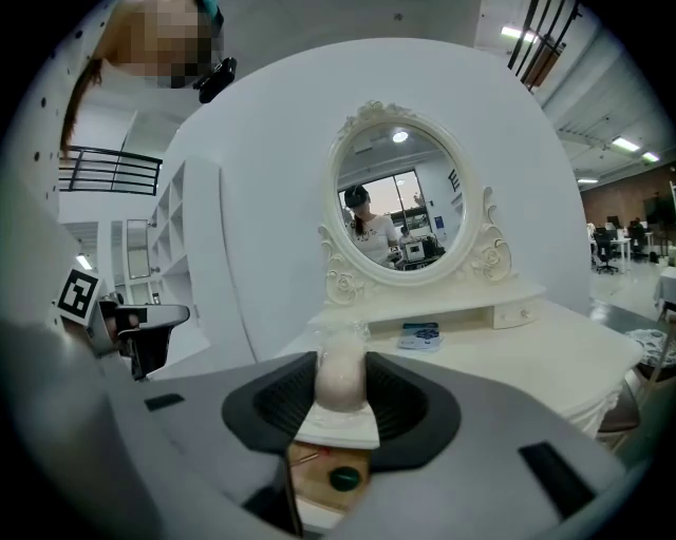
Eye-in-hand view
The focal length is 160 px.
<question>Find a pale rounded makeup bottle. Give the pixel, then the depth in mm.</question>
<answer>(341, 379), 90 mm</answer>
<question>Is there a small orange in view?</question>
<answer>No.</answer>
